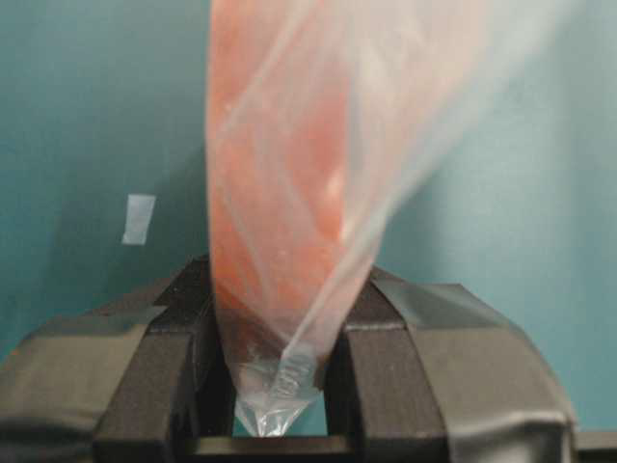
| the small tape scrap near (138, 218) real-world length | 13 mm |
